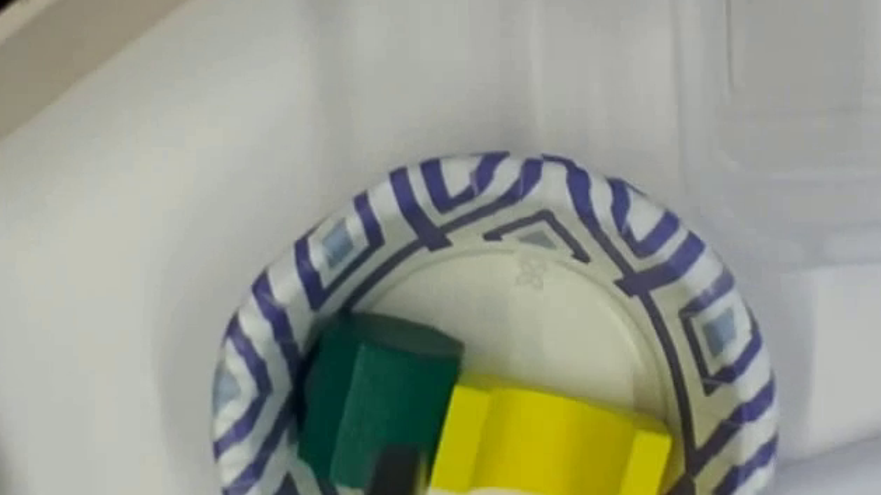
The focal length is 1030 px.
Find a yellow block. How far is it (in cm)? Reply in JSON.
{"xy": [563, 449], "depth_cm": 28.5}
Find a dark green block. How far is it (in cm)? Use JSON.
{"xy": [383, 372], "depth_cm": 27.0}
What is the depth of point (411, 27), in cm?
27.9
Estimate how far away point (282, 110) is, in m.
0.285
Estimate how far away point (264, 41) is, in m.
0.280
